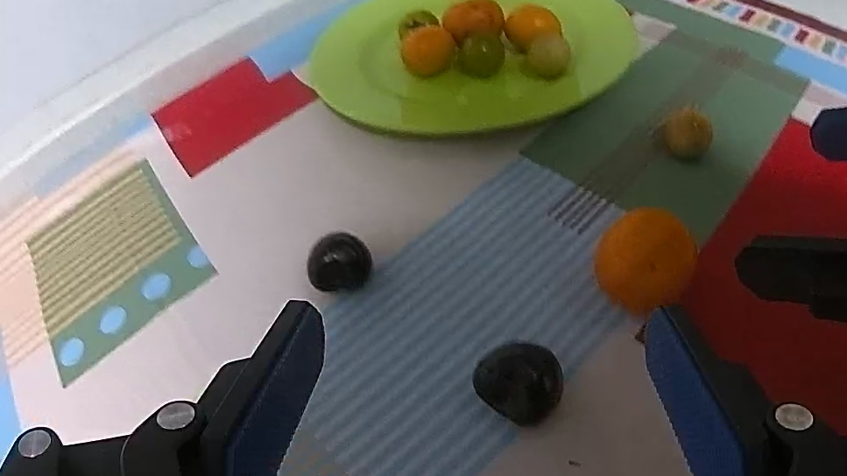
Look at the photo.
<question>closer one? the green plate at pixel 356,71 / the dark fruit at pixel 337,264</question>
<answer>The dark fruit.</answer>
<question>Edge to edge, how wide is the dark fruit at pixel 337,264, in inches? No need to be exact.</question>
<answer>1 inch.</answer>
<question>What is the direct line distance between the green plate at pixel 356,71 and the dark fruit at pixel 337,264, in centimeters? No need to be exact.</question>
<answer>17 centimeters.</answer>
